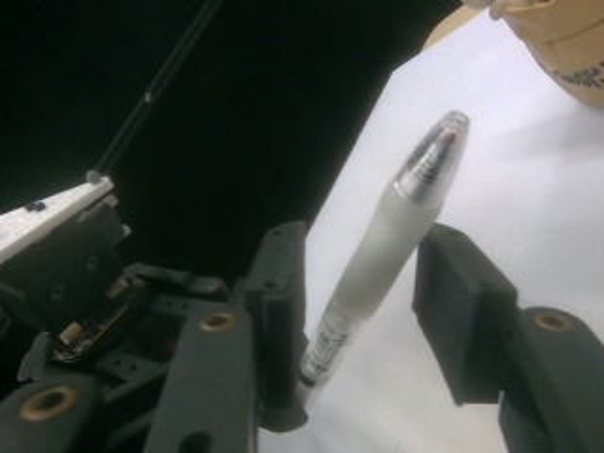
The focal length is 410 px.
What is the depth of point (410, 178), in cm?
7.7
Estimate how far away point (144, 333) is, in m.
0.194
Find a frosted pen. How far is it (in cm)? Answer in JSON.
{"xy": [412, 199], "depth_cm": 7.8}
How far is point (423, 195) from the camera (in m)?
0.077
